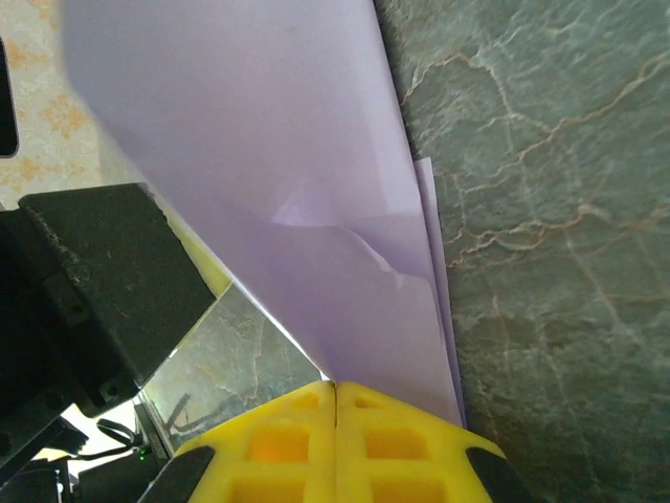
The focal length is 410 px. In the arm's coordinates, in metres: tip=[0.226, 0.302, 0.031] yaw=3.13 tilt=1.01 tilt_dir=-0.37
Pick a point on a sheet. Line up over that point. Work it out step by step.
Sheet: at (315, 157)
Going straight down, the gripper lands at: (372, 390)
Error right in the image ≈ -0.021 m
Error up in the image ≈ 0.056 m
Image right, in the arm's axes = (cos(yaw), sin(yaw)) = (cos(3.13), sin(3.13)) = (-1.000, 0.012)
Image up, in the arm's axes = (-sin(yaw), cos(yaw)) = (-0.012, -1.000)
Move = error right × image right + error up × image up = -0.021 × (-1.000, 0.012) + 0.056 × (-0.012, -1.000) = (0.020, -0.056) m
Target = tip + move = (0.226, 0.302) + (0.020, -0.056) = (0.246, 0.246) m
Length of the move = √(0.020² + (-0.056)²) = 0.059 m
Lined up already (within 0.02 m)? 0.059 ≥ 0.02, so no
